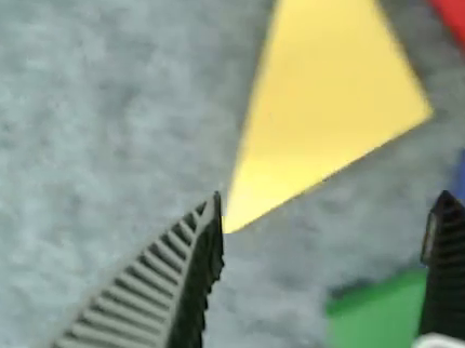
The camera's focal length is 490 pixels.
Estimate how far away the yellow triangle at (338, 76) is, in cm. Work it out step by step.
Physical span ≈ 4.7 cm
Edge pixels: (262, 57), (425, 98)
Span in the image = √((425 − 262)² + (98 − 57)²) = 168 px
Distance = focal length × physical span ÷ span in the image = 490 × 4.7 ÷ 168 = 13.7 cm
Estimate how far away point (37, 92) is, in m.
0.14
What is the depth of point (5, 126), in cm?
14.8
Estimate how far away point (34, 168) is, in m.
0.15
